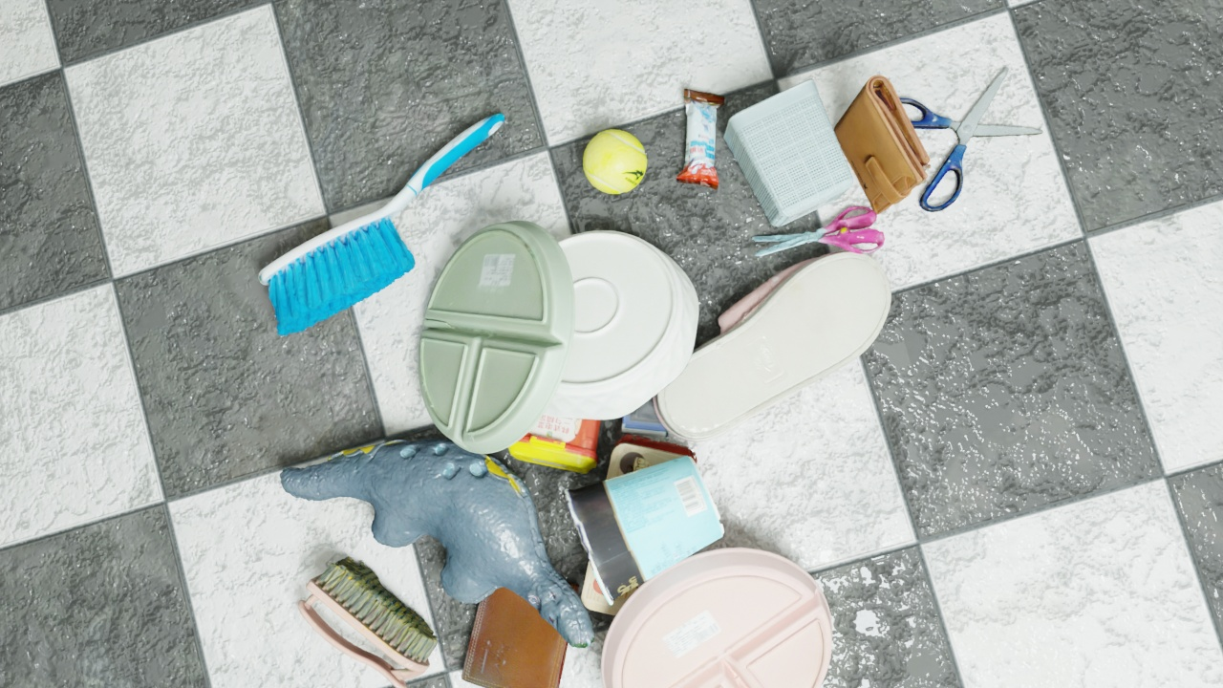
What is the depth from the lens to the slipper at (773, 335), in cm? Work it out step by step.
Opposite edges: (671, 435), (881, 266)
Physical span parallel to the image plane ~ 26.9 cm
Span in pixels = sqrt((881 - 671)**2 + (435 - 266)**2) = 270 px
Focal length ~ 880 px
Depth = focal length * physical span / span in pixels = 880 * 26.9 / 270 = 87.7 cm
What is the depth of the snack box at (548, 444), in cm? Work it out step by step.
Opposite edges: (508, 448), (597, 457)
Physical span parallel to the image plane ~ 8.9 cm
Span in pixels = sqrt((597 - 508)**2 + (457 - 448)**2) = 89 px
Depth = focal length * physical span / span in pixels = 880 * 8.9 / 89 = 88.0 cm
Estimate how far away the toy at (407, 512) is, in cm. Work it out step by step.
Opposite edges: (306, 466), (587, 646)
Physical span parallel to the image plane ~ 33.0 cm
Span in pixels = sqrt((587 - 306)**2 + (646 - 466)**2) = 334 px
Depth = focal length * physical span / span in pixels = 880 * 33.0 / 334 = 86.9 cm
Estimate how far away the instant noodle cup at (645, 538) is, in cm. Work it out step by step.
Opposite edges: (584, 550), (715, 505)
Physical span parallel to the image plane ~ 12.4 cm
Span in pixels = sqrt((715 - 584)**2 + (550 - 505)**2) = 139 px
Depth = focal length * physical span / span in pixels = 880 * 12.4 / 139 = 78.5 cm
